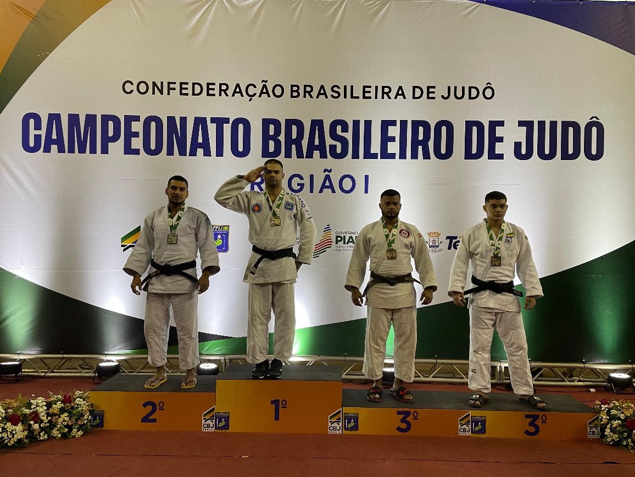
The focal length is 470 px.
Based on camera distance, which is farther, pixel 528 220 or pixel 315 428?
pixel 528 220

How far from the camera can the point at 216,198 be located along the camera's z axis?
3655 mm

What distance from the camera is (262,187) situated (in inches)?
188

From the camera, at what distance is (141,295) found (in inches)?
190

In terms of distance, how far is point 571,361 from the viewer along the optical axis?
484cm

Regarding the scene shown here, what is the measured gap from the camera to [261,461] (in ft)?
9.77

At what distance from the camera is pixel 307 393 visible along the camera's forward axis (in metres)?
3.48

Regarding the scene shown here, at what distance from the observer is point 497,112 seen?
4.85m

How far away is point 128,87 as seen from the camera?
481 cm

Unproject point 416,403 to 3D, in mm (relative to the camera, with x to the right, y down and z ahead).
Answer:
(748, 1247, 3583)

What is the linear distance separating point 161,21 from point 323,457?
4368 millimetres

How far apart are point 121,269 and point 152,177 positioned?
39.3 inches

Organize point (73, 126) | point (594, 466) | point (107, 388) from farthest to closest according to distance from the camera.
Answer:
point (73, 126) > point (107, 388) > point (594, 466)

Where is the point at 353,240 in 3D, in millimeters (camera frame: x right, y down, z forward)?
(367, 17, 4821)

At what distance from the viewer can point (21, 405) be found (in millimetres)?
3290

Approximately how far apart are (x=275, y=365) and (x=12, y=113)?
379 centimetres

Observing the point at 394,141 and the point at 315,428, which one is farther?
the point at 394,141

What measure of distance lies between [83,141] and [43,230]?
3.27 feet

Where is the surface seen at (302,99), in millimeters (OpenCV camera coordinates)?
(-156, -1423, 4851)

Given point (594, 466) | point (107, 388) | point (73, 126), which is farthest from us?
point (73, 126)

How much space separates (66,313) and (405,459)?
12.1 ft

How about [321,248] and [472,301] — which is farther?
[321,248]

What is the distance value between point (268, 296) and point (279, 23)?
2.91 m
